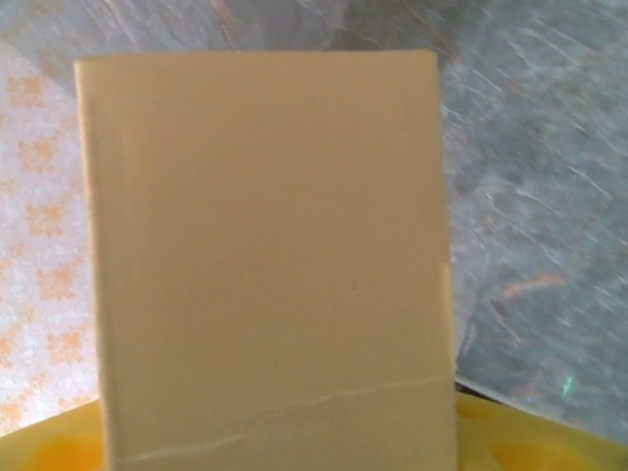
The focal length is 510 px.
[request] How far back from the lens is pixel 306,287?
[reply] ~60 millimetres
[request] Distance from camera: which is greater, pixel 442,260 or pixel 506,1?
[reply] Pixel 506,1
[request] So is pixel 342,167 further from the camera than 100 millimetres, would you say?
[reply] Nope
[request] Roughly how much farther back than pixel 124,328 is pixel 477,214?
[reply] ~137 millimetres
[request] I'm wondering how far the box at 266,271 is from pixel 29,193.
[reply] ~768 millimetres
[request] Work out how far the box at 266,271 is from the camera's viewpoint.
[reply] ~60 millimetres
[request] In three-dimensional space, how far apart are pixel 306,287 and pixel 342,167?
[reply] ~15 millimetres
[request] Has pixel 29,193 got more than 2000 millimetres of space between it and the camera?
[reply] Nope
